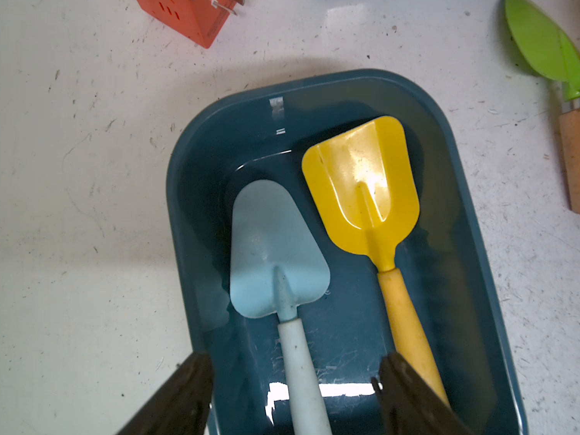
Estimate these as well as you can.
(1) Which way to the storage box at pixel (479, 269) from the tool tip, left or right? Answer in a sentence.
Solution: Measured against the claw, the storage box at pixel (479, 269) lies right.
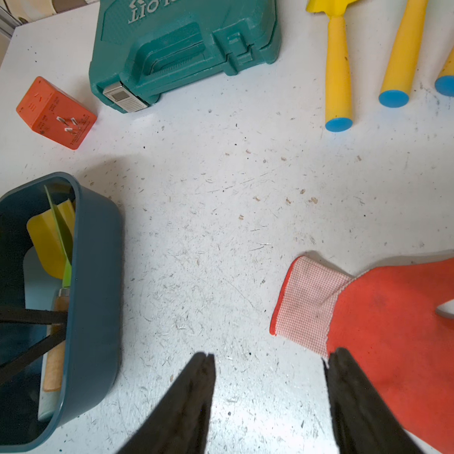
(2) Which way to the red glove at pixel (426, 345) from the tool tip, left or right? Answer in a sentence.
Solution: Measured against the claw, the red glove at pixel (426, 345) lies right.
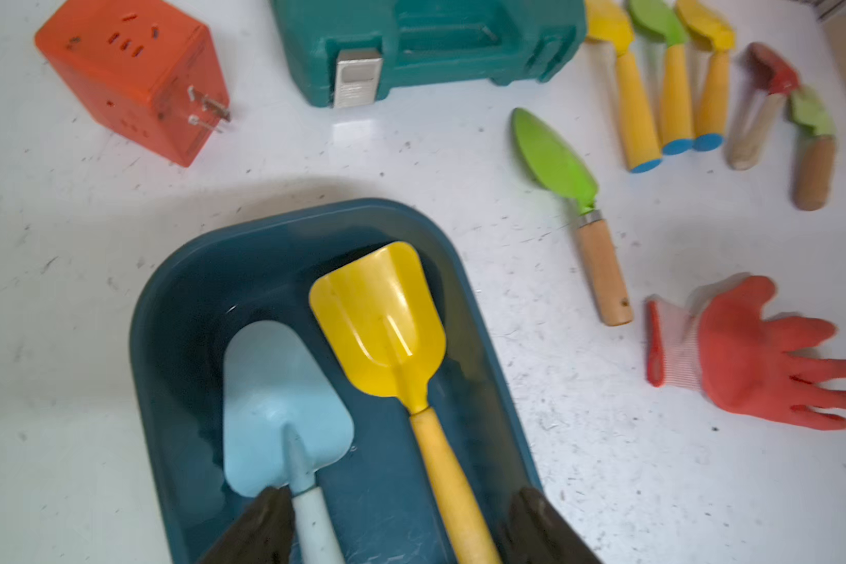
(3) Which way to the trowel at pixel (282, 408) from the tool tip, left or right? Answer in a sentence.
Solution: Measured against the claw, the trowel at pixel (282, 408) lies left.
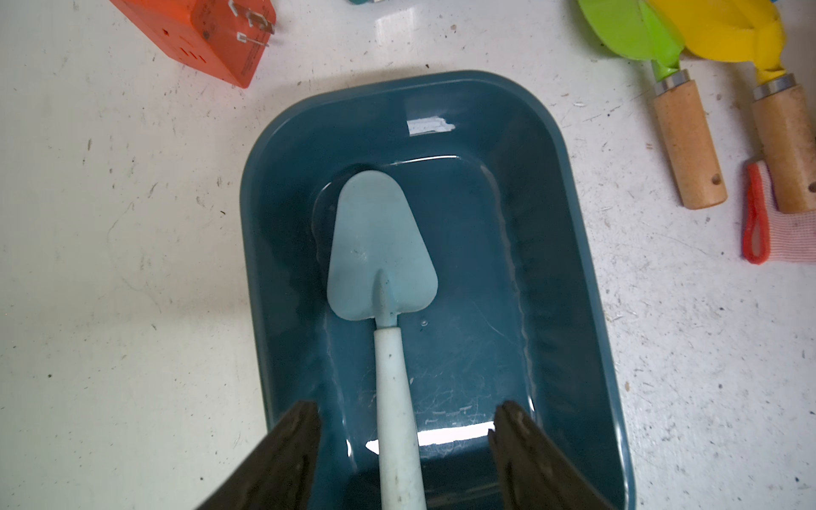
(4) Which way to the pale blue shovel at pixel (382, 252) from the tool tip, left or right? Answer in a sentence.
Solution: Measured against the claw, the pale blue shovel at pixel (382, 252) lies left.
